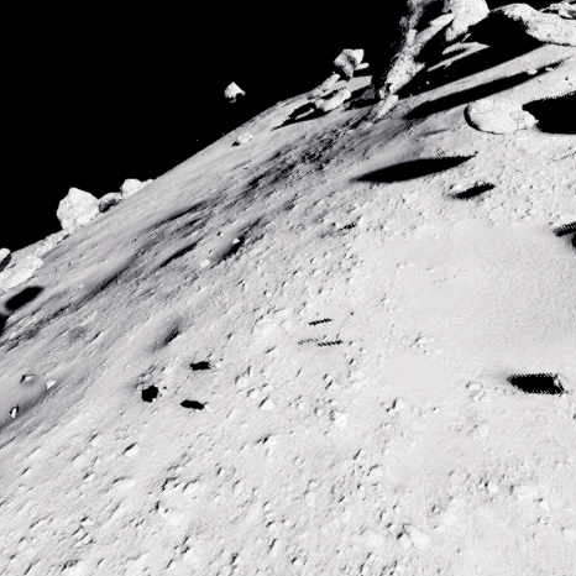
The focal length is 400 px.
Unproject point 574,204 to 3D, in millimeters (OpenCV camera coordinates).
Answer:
(1995, -583, 2585)

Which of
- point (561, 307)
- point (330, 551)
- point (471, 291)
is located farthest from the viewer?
point (471, 291)

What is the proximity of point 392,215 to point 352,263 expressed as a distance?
2.15 feet

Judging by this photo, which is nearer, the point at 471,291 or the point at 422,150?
the point at 471,291

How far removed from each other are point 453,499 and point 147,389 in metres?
1.88

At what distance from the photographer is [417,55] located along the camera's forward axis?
769cm

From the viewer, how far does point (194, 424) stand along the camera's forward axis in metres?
2.23

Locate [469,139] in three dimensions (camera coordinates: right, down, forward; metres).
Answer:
(1.90, -1.56, 3.91)

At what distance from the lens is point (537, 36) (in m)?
4.14

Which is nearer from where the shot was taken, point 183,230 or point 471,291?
point 471,291

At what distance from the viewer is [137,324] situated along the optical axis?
353cm

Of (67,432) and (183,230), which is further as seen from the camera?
(183,230)

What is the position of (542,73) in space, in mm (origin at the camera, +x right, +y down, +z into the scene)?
(3411, -2881, 4878)

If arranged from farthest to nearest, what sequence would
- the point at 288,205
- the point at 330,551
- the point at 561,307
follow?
1. the point at 288,205
2. the point at 561,307
3. the point at 330,551

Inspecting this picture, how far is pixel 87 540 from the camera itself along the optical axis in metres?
1.85

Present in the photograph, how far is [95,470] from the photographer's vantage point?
2187 millimetres

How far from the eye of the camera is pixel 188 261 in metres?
4.44

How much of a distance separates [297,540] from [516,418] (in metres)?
0.99

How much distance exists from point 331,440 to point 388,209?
2.10m

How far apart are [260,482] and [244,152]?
29.6 feet

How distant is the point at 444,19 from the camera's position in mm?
8131

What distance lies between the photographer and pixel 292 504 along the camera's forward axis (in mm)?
1654

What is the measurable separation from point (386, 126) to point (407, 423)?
17.5ft
